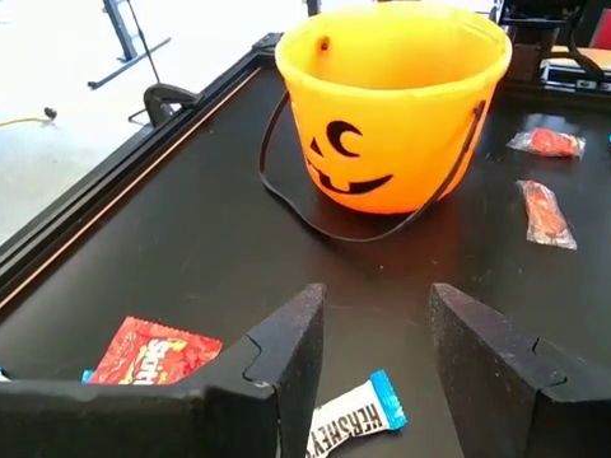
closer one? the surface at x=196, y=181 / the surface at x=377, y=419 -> surface at x=377, y=419
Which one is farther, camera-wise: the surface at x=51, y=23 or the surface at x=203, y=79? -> surface at x=51, y=23
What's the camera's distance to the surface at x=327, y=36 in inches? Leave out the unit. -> 14.9
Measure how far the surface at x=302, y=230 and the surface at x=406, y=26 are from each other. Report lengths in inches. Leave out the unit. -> 8.4
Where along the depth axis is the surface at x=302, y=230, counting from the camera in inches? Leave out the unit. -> 14.6
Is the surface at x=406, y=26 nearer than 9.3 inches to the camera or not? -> no
